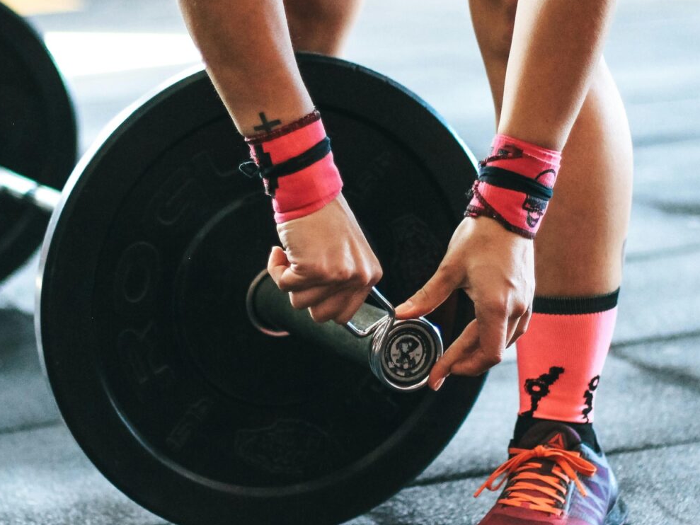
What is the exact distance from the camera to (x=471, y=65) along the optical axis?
4157 mm

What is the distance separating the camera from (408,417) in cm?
133

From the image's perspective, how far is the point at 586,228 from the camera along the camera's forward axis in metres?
1.28

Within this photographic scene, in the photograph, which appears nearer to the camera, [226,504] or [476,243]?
[476,243]

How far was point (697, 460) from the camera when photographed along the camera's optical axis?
4.97 feet

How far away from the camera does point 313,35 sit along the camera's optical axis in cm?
135

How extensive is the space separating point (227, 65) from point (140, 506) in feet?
1.76

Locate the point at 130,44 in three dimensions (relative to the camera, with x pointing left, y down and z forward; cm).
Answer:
(76, -75, 471)

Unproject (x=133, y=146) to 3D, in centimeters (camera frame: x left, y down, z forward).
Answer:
(19, -10, 121)

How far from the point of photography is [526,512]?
127cm

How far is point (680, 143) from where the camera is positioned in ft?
10.2

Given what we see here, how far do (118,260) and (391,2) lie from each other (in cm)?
456

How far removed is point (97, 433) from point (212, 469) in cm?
12

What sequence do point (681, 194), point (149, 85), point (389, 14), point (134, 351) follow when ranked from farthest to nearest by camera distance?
point (389, 14) → point (149, 85) → point (681, 194) → point (134, 351)

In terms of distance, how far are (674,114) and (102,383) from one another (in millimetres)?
2473

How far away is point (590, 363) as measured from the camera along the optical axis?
1.32 m

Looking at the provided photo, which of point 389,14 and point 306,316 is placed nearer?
point 306,316

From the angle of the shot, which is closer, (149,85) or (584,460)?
(584,460)

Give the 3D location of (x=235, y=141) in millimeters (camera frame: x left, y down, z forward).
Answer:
(106, -112, 1267)

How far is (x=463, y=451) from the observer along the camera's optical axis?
157cm

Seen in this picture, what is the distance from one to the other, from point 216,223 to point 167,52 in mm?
3359

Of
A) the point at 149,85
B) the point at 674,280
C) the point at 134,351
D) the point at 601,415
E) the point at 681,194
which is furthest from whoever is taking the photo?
the point at 149,85

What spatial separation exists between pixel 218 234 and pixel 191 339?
0.10 metres
